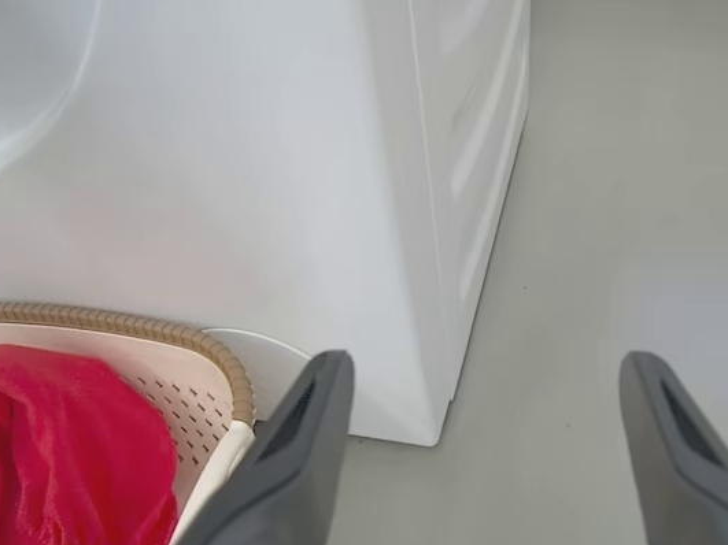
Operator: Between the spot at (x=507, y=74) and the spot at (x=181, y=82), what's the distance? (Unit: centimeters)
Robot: About 37.8 centimeters.
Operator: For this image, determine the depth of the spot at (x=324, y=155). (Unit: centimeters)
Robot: About 29.5 centimeters.
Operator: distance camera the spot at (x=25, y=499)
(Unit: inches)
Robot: About 15.8 inches.
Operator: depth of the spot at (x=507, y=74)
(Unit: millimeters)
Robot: About 597 millimeters.
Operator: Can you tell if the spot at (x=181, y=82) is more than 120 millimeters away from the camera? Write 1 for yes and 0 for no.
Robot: 1
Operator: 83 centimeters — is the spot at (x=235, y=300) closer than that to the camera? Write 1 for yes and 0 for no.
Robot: 1
